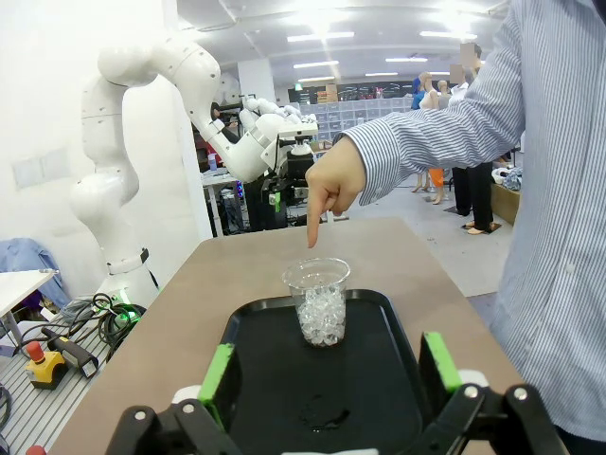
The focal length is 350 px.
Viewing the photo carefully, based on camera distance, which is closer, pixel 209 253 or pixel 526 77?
pixel 526 77

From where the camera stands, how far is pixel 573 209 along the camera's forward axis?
0.276m

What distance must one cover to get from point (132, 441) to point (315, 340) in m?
0.373

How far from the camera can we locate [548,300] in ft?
1.039

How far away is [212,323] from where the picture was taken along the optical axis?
1.800ft

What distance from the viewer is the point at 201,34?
411.5 cm

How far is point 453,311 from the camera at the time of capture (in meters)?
0.461

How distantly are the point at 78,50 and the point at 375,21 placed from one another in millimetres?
4105

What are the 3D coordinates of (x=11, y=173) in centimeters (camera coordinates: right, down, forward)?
(-204.0, -46.0, 183.4)

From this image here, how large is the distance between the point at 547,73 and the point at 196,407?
43.1 centimetres

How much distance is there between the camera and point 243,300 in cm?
61.0

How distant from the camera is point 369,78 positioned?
527.3 centimetres

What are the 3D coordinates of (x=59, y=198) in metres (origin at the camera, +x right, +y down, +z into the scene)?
(-1.585, -0.264, 1.914)

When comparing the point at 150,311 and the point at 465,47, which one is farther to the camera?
the point at 465,47

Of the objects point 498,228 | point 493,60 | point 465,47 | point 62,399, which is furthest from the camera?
point 498,228

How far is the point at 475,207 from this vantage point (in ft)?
9.820

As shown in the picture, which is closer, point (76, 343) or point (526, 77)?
point (526, 77)

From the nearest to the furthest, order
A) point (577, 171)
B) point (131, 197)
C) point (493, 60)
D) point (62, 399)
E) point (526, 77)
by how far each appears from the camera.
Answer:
1. point (577, 171)
2. point (526, 77)
3. point (493, 60)
4. point (62, 399)
5. point (131, 197)

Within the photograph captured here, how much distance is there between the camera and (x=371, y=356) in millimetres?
407

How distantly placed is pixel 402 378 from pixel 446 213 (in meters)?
3.636

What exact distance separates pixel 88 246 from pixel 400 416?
230.2cm

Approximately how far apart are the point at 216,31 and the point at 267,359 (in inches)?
191.59

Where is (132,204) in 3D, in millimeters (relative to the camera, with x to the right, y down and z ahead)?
(-950, -196, 1833)
